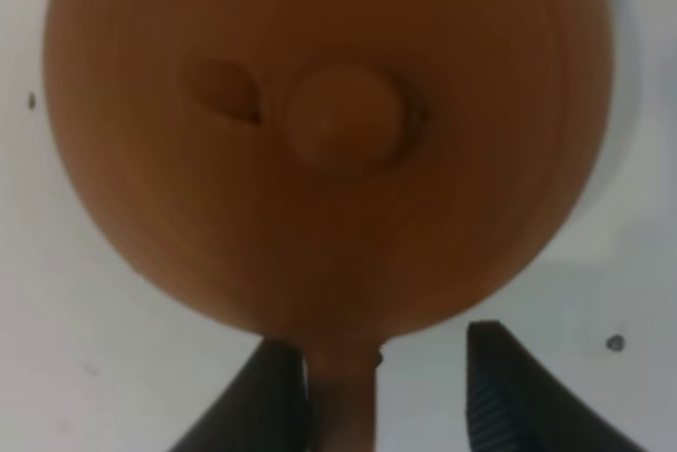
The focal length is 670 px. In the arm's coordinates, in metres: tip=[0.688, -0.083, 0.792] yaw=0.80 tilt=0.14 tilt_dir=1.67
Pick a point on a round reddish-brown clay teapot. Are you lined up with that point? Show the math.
Round reddish-brown clay teapot: at (286, 88)
Where the gripper would land: (357, 262)
Gap right in the image ~ -0.015 m
Gap up in the image ~ 0.048 m
Image right, in the arm's axes = (cos(yaw), sin(yaw)) = (cos(0.80), sin(0.80)) = (0.697, 0.717)
Image up, in the arm's axes = (-sin(yaw), cos(yaw)) = (-0.717, 0.697)
Move = gap right * image right + gap up * image up = -0.015 * (0.697, 0.717) + 0.048 * (-0.717, 0.697) = (-0.045, 0.023) m
New position = tip + move = (0.688, -0.083) + (-0.045, 0.023) = (0.643, -0.060) m
Length of the move = sqrt((-0.045)**2 + 0.023**2) = 0.051 m
Lined up (within 0.02 m)? 0.051 >= 0.02, so no
